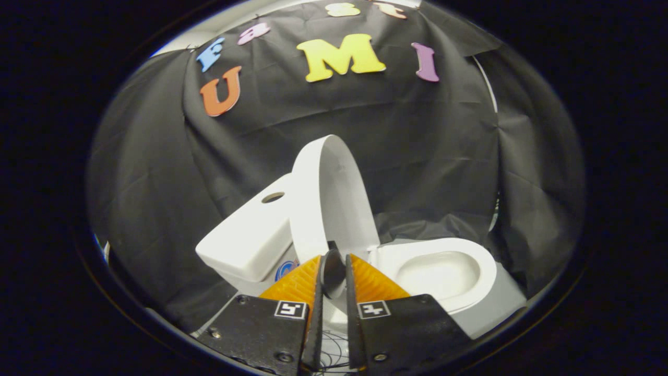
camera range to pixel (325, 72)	0.63 m
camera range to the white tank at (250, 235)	0.18 m
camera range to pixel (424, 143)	0.82 m
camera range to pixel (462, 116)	0.66 m
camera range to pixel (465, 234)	0.87 m
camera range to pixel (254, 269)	0.14 m
